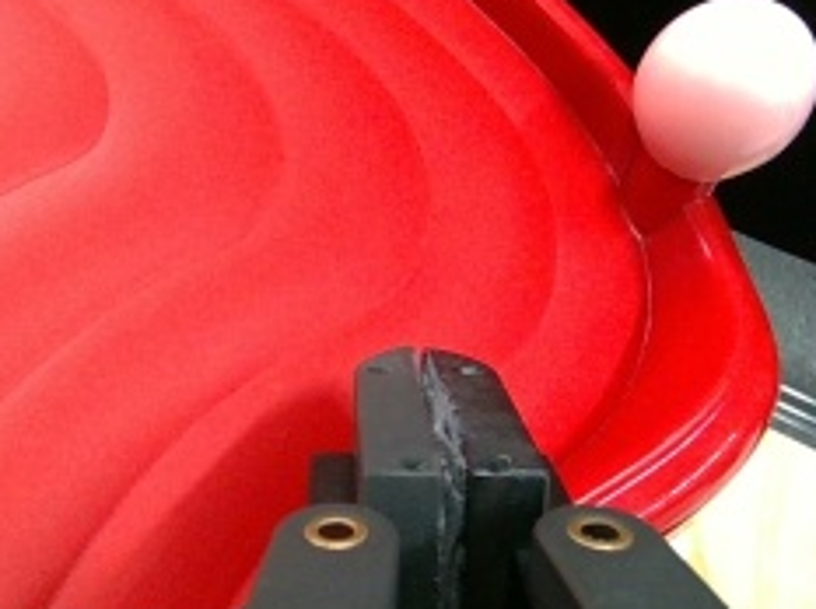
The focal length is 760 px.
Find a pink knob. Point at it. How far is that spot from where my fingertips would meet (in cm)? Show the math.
Where the fingertips would meet: at (411, 416), depth: about 11.2 cm
Pink knob: at (726, 85), depth: about 13.3 cm
Ahead = object depth - fingertip depth = 13.3 - 11.2 = 2.1 cm
Right of the fingertips: about 5.7 cm
Down from the fingertips: about -5.8 cm
Total distance = sqrt(ahead^2 + right^2 + down^2) = sqrt(2.1^2 + 5.7^2 + (-5.8)^2) = 8.4 cm
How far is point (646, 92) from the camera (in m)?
0.141
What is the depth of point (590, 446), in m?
0.132
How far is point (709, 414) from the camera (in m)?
0.126
